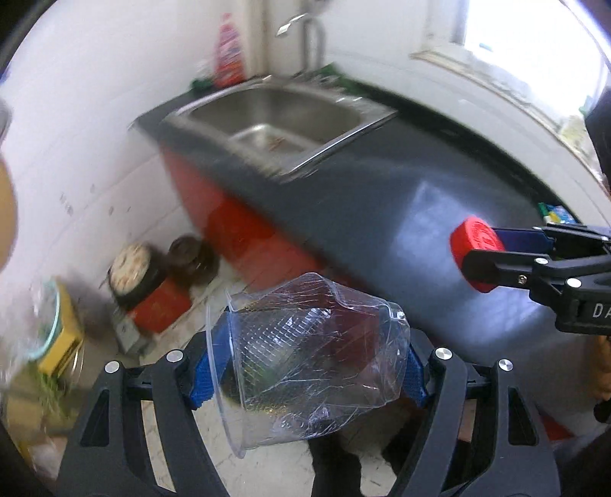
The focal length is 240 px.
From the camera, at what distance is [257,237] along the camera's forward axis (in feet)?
1.599

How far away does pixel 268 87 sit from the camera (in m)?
0.594

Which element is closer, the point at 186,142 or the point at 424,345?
the point at 424,345

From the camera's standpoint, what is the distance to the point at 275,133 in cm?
69.9

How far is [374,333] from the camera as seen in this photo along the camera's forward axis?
90 millimetres

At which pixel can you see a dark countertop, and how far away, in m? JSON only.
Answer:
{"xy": [382, 191], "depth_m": 0.316}

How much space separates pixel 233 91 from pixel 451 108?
0.607 m

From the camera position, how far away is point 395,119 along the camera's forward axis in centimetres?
47.0

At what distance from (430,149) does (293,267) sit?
1.213 ft

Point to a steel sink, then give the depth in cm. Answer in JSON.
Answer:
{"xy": [283, 115], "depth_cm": 65.2}

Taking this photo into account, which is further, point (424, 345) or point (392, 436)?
point (392, 436)

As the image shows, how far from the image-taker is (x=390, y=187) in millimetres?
322

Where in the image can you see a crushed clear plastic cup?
(306,363)

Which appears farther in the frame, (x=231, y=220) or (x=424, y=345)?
(x=231, y=220)

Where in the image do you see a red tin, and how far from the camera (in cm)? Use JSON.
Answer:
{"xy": [162, 306], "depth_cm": 78.8}

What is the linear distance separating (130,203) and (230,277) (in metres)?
0.567

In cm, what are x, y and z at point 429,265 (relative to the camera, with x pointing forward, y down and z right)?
(25.0, 2.0, 14.6)

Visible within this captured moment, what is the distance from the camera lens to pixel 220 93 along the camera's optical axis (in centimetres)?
55.9

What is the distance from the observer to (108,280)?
0.698m

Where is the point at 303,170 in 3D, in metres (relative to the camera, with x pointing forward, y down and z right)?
(0.331, -0.114, -0.005)

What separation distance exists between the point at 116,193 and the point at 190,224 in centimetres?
42.8
